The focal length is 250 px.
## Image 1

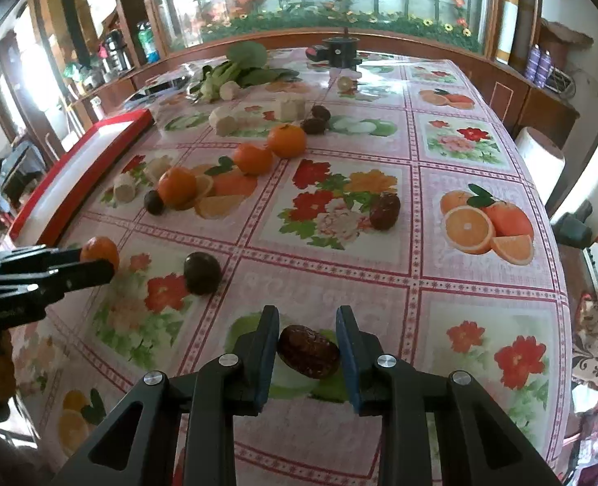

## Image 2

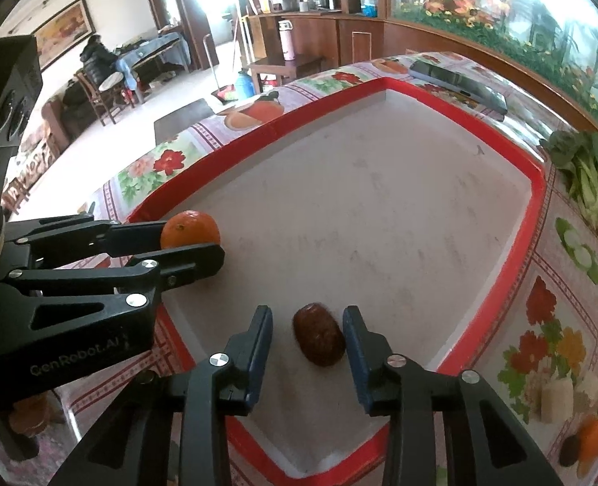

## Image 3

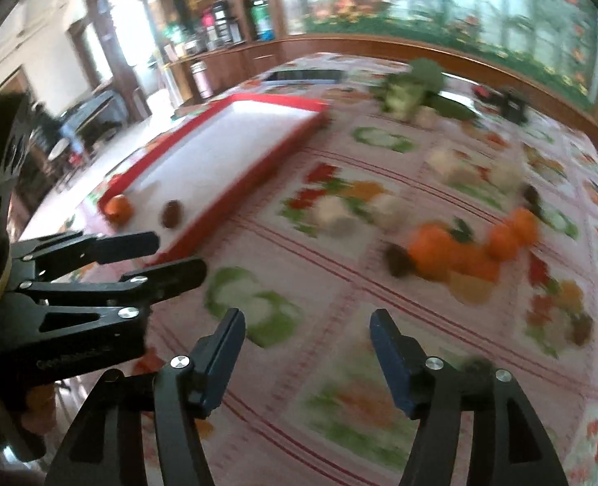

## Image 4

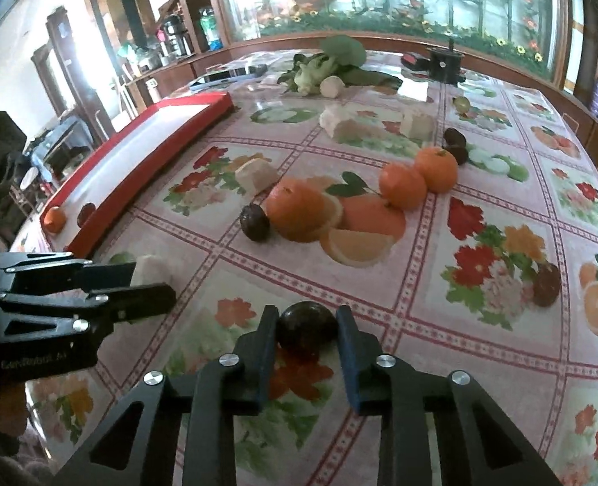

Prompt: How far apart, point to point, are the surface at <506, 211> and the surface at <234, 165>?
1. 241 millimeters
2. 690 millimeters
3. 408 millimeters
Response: 1. 241 millimeters

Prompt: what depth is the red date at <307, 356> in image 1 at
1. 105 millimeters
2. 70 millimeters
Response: 1. 105 millimeters

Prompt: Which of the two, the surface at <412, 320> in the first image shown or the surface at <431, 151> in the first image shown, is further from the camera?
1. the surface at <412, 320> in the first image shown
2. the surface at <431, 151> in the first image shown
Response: 2. the surface at <431, 151> in the first image shown

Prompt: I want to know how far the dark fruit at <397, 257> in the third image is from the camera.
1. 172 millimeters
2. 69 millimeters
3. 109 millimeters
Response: 1. 172 millimeters

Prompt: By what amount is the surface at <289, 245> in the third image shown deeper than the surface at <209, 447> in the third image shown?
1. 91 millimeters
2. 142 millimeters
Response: 1. 91 millimeters

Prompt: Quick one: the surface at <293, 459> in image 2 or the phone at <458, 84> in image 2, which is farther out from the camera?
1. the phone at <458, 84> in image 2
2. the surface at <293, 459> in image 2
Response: 1. the phone at <458, 84> in image 2

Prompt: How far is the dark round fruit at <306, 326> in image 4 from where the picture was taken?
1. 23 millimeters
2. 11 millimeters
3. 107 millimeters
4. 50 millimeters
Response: 3. 107 millimeters

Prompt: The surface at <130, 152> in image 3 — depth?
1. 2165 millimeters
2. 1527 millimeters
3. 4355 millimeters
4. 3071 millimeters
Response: 1. 2165 millimeters

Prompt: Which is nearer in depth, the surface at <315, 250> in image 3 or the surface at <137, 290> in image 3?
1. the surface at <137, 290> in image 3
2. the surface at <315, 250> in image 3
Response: 1. the surface at <137, 290> in image 3

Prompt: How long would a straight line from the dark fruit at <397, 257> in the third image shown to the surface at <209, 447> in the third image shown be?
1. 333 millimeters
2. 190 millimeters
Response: 2. 190 millimeters

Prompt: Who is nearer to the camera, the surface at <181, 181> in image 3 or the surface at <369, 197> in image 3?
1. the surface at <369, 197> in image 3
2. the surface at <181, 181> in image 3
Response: 1. the surface at <369, 197> in image 3

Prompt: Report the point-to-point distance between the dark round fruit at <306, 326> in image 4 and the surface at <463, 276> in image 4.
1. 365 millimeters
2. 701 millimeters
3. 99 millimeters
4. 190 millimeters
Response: 3. 99 millimeters

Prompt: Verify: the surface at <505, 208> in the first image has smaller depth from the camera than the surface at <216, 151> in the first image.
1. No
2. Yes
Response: 2. Yes

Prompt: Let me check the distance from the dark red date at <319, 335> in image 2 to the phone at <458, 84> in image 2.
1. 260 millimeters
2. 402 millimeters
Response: 2. 402 millimeters

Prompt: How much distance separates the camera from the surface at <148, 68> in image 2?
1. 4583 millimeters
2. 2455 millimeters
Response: 2. 2455 millimeters

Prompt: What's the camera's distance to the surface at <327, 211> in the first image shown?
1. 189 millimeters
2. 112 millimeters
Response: 1. 189 millimeters

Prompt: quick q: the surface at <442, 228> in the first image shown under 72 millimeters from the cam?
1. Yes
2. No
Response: 2. No

